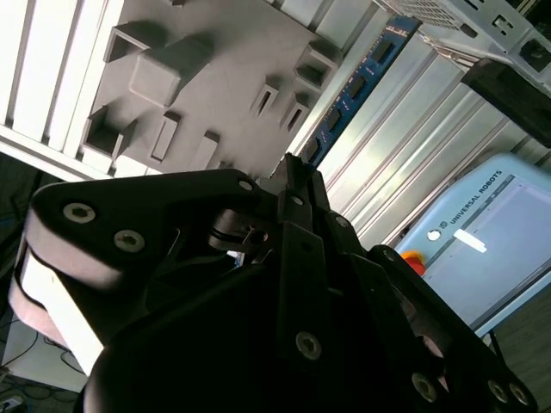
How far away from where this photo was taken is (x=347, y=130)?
383 mm

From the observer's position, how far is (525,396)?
0.276ft

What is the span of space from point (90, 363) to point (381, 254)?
93mm

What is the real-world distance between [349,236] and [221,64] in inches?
11.00

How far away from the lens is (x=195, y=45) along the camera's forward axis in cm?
31.8

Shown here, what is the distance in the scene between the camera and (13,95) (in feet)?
1.20

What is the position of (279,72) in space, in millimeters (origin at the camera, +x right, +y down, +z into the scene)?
(5, -134, 346)

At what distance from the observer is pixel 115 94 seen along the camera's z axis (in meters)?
0.36

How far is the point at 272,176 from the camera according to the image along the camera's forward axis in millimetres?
158

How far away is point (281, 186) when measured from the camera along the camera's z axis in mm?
134

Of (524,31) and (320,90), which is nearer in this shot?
(524,31)

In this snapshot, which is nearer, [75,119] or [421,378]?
[421,378]

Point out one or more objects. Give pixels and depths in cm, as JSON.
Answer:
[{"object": "ram", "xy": [353, 86], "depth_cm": 15.2}]

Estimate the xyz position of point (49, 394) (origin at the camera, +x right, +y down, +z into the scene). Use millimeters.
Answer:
(-1352, 1143, 2026)

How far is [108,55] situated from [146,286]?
297 millimetres

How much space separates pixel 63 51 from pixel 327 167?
0.31m

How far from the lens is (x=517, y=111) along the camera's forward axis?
23.1 centimetres

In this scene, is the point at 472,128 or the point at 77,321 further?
the point at 472,128
